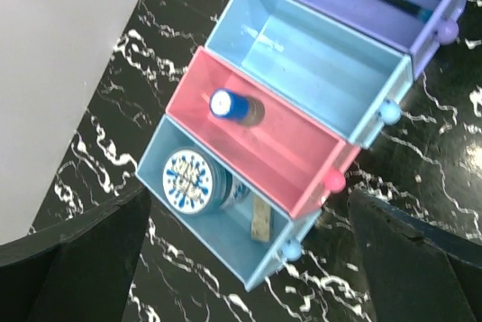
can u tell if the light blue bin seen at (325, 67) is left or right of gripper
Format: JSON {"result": "right"}
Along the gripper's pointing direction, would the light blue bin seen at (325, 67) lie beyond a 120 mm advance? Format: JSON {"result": true}
